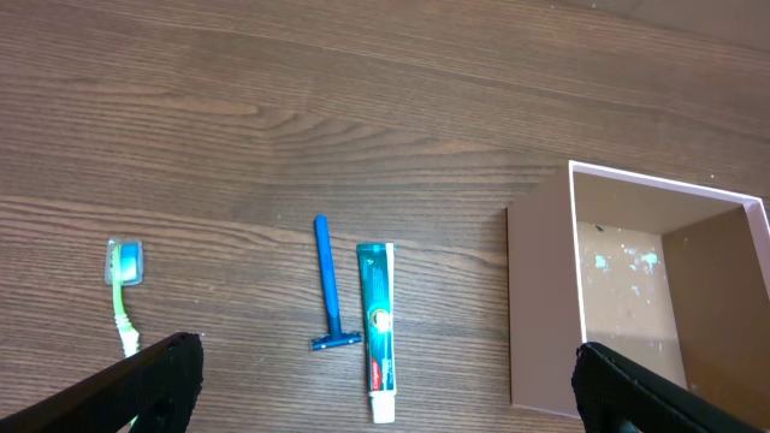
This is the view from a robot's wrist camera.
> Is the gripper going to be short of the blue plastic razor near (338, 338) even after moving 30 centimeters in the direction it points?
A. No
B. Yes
A
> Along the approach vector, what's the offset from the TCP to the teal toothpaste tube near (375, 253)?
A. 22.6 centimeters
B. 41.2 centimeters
A
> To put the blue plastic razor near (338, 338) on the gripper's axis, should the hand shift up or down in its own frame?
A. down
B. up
A
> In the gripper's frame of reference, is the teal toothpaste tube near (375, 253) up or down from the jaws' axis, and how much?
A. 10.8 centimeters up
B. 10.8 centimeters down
B
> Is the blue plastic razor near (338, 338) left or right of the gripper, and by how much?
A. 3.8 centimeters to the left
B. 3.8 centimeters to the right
A
